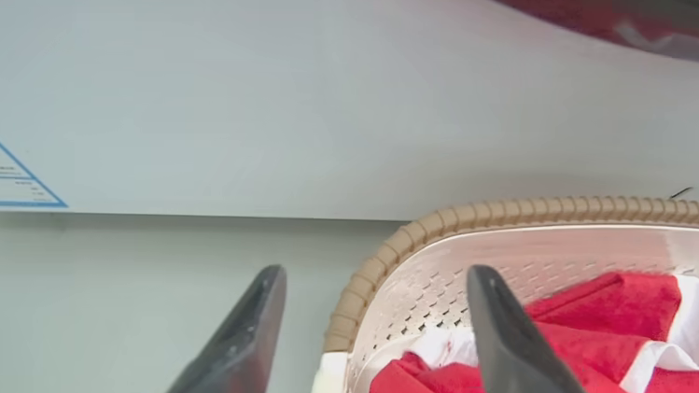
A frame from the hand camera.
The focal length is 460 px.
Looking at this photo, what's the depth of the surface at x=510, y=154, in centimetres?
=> 23.8
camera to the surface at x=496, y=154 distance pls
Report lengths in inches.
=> 9.4
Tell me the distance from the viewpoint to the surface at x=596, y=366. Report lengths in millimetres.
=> 213
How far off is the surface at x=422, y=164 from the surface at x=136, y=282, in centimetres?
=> 20.9
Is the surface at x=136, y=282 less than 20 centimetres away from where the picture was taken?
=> no
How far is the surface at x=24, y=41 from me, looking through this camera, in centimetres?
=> 17.5
